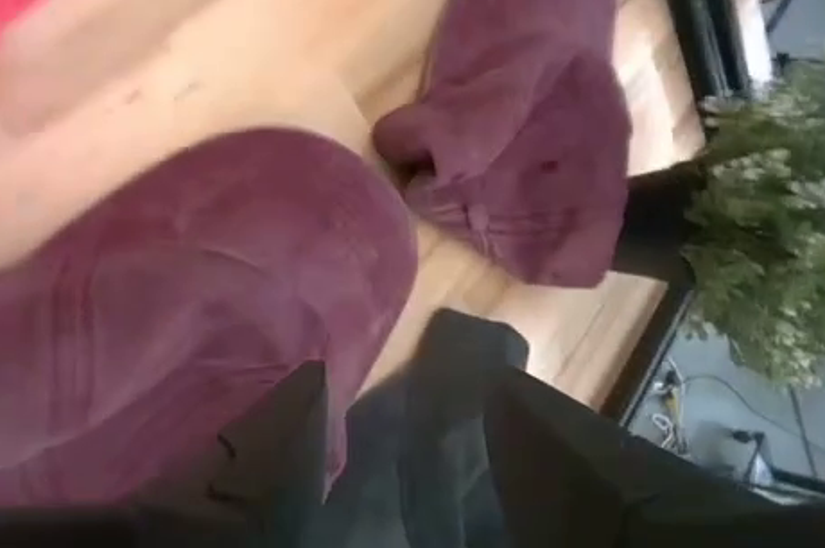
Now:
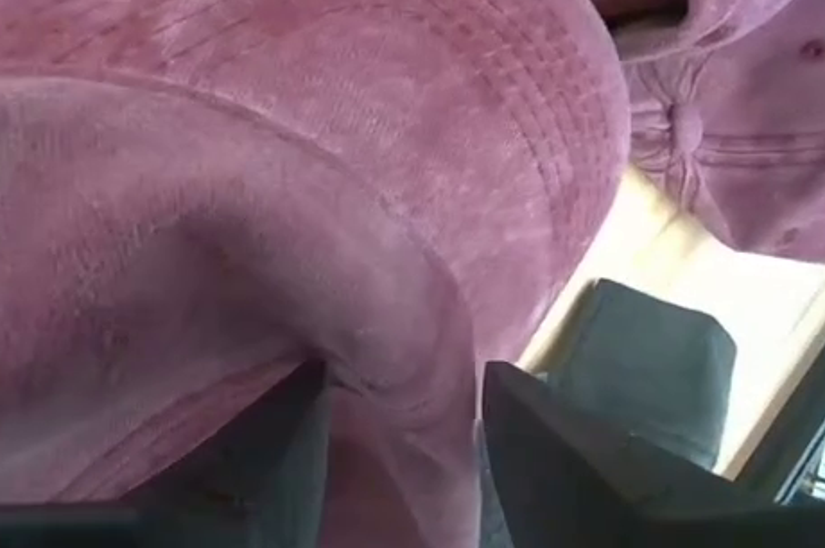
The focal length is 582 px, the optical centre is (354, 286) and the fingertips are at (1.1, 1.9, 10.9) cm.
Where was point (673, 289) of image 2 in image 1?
[493, 310]
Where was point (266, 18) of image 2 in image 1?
[222, 208]
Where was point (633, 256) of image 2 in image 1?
[463, 293]
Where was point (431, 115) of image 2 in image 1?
[301, 239]
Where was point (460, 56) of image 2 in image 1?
[312, 210]
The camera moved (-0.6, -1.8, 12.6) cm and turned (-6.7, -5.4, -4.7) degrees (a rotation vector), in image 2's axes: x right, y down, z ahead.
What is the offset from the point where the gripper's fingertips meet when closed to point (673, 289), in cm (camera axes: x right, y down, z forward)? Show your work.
In image 1: (493, 310)
Lens distortion: small
Without the rotation = (493, 310) rotated by (6.7, 5.4, 4.7) degrees = (553, 256)
Shift in x = 553 - 673 = -120 px
Pixels from centre = 553 - 354 = 199 px
Depth = (focal length * move right - pixels from centre * move ahead) / shift = (582 * (-0.6) - 199 * 12.6) / (-120) = (-349.2 - 2507.4) / (-120) = -2856.6 / (-120) = 23.8 cm
Right of the camera ≈ 13.2 cm
Down from the camera ≈ 0.1 cm
From the fingertips = (right, down, depth) - fingertips = (13.2, 0.1, 23.8) - (1.1, 1.9, 10.9) = (12.1, -1.8, 12.9) cm
Between the fingers? no
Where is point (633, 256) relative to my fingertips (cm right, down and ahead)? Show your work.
In image 1: (463, 293)
Lens distortion: small
Without the rotation = (463, 293) rotated by (6.7, 5.4, 4.7) degrees = (523, 236)
Shift in x = 523 - 633 = -110 px
Pixels from centre = 523 - 354 = 169 px
Depth = (focal length * move right - pixels from centre * move ahead) / shift = (582 * (-0.6) - 169 * 12.6) / (-110) = (-349.2 - 2129.4) / (-110) = -2478.6 / (-110) = 22.5 cm
Right of the camera = (x - centre x) * depth / focal length = (633 - 354) * 22.5 / 582 = 10.8 cm
Down from the camera = (y - centre y) * depth / focal length = (256 - 286) * 22.5 / 582 = -1.2 cm
From the fingertips = (right, down, depth) - fingertips = (10.8, -1.2, 22.5) - (1.1, 1.9, 10.9) = (9.7, -3.1, 11.6) cm
Between the fingers? no
